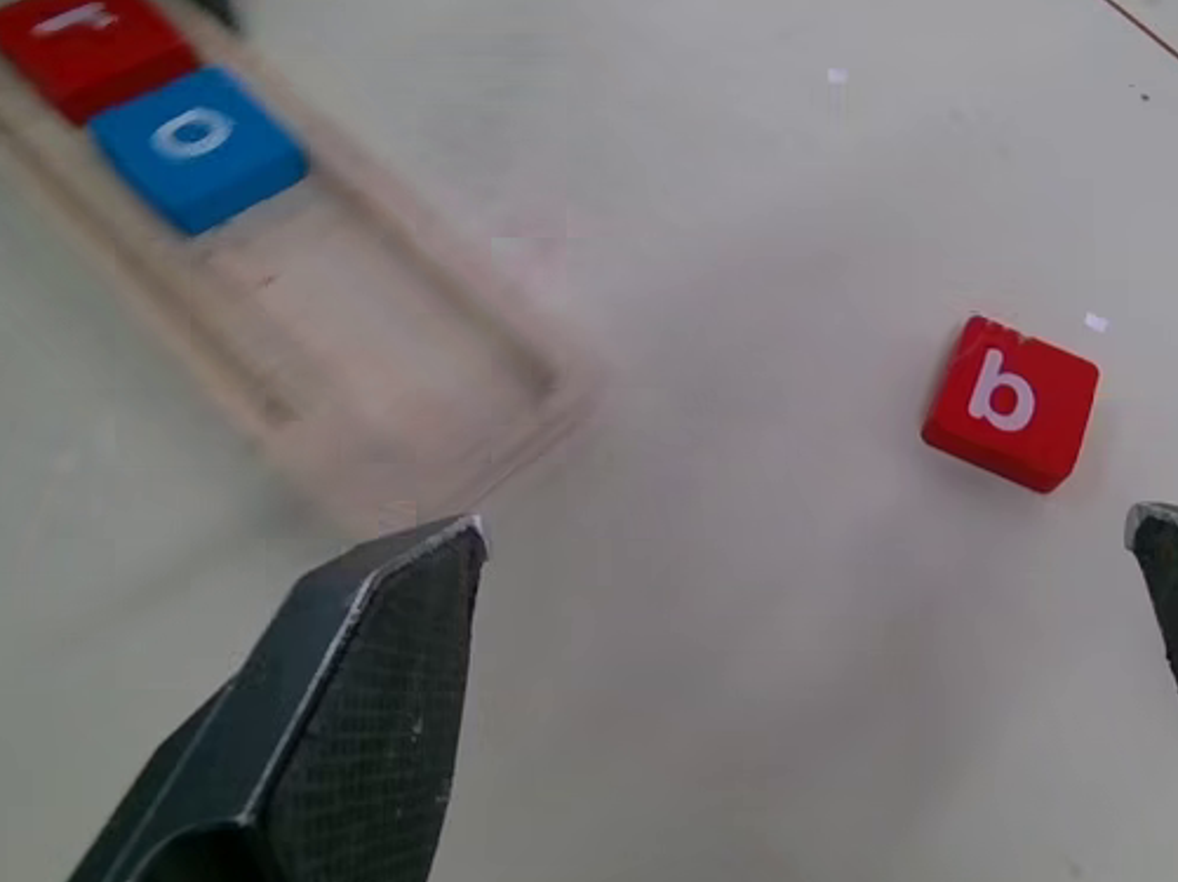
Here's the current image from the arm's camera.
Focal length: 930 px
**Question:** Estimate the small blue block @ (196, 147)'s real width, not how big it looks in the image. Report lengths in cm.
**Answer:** Close to 3 cm.

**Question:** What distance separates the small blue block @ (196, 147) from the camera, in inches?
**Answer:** Its depth is about 8 in.

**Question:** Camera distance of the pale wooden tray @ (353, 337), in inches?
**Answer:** I'd say 7 in.

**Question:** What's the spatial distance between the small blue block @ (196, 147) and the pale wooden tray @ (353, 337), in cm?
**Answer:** The distance is about 6 cm.

